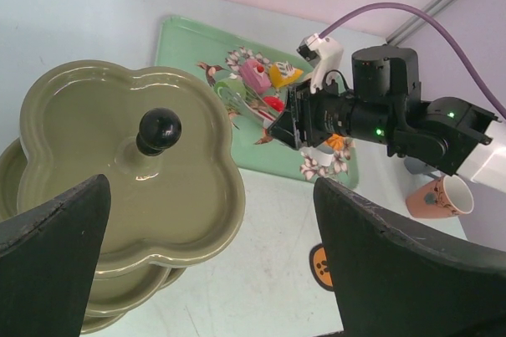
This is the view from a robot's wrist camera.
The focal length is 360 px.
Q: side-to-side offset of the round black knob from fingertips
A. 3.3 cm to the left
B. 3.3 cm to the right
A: A.
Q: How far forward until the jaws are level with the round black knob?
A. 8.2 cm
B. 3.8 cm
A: A.
